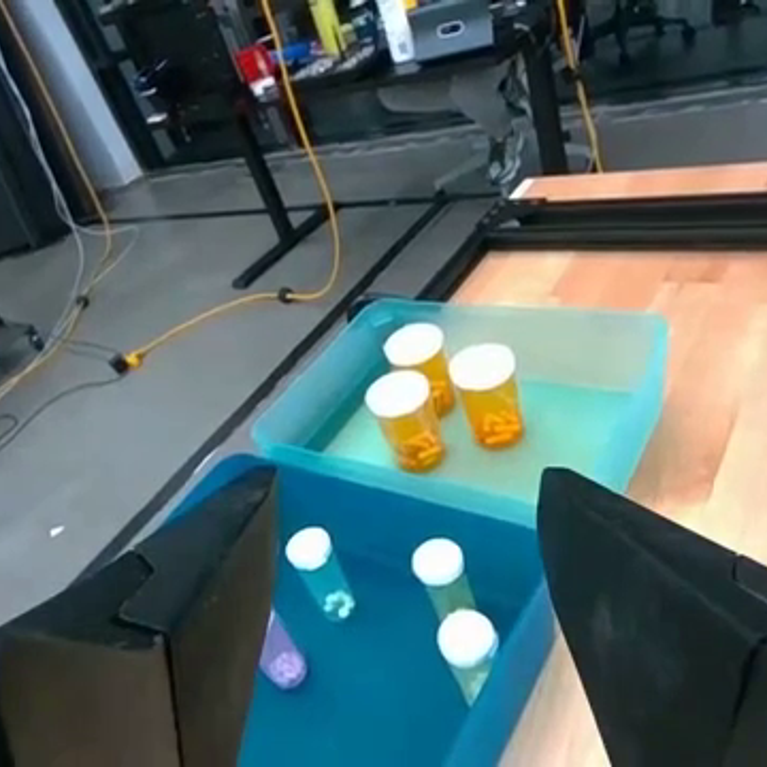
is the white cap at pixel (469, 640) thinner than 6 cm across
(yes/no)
Yes
